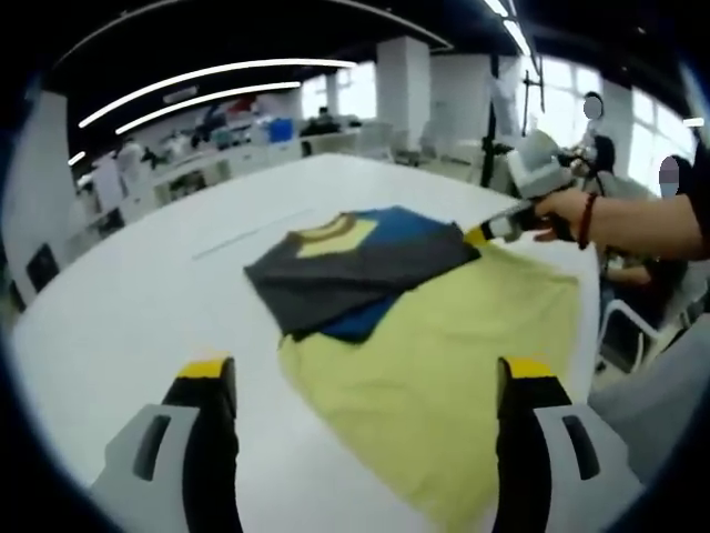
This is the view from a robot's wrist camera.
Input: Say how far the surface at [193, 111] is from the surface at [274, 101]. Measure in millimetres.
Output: The distance is about 2155 millimetres.
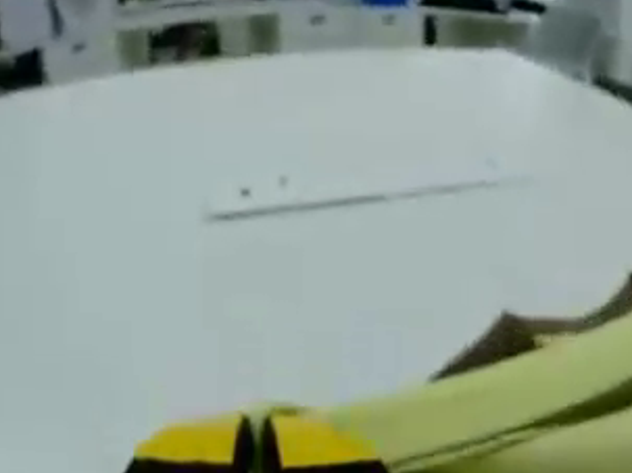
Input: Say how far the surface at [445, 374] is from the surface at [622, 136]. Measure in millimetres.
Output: The distance is about 507 millimetres.
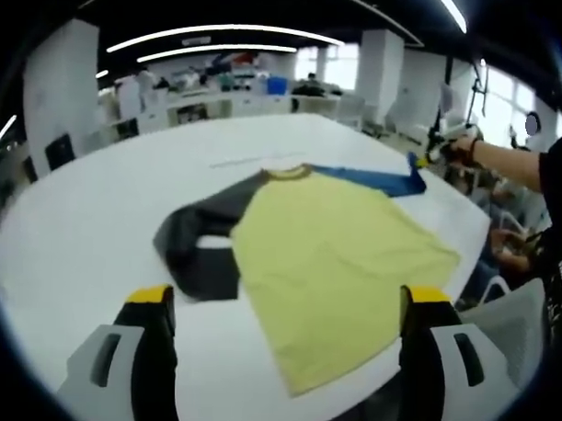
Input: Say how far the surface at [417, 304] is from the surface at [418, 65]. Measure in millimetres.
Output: The distance is about 5402 millimetres.
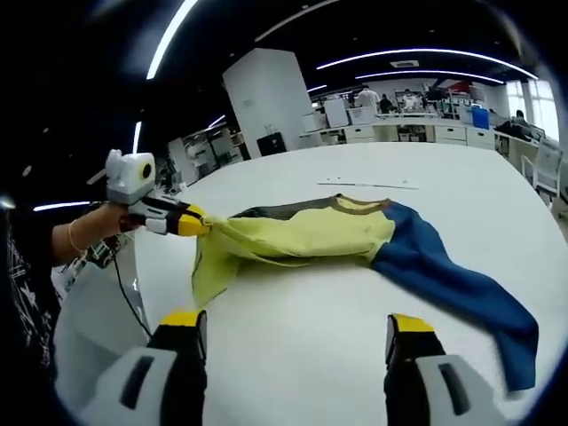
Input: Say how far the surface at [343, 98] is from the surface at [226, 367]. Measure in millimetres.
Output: The distance is about 2617 millimetres.
